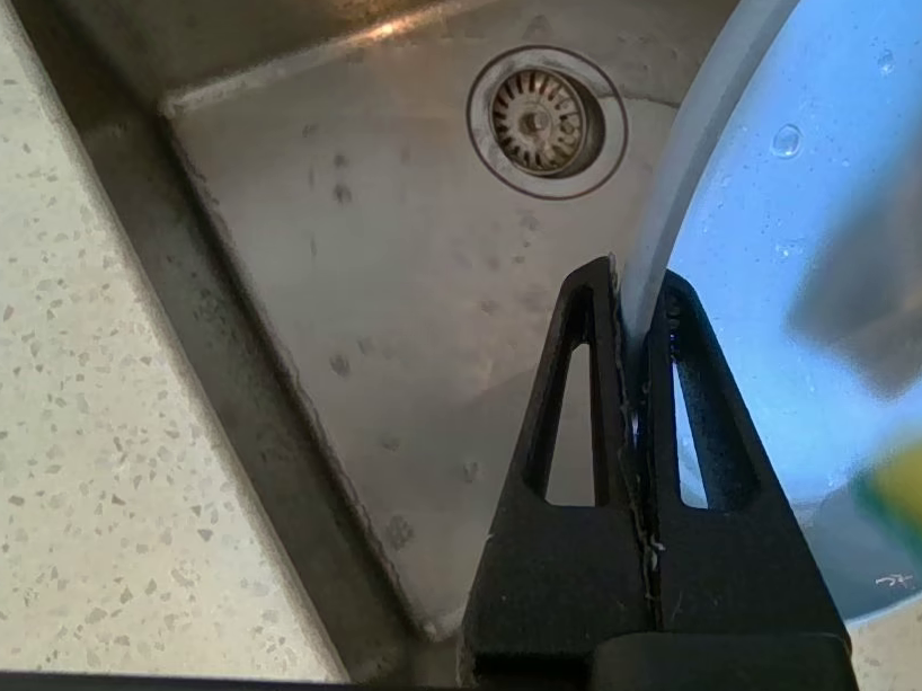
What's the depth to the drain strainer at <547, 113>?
0.540m.
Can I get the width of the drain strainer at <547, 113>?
0.118m.
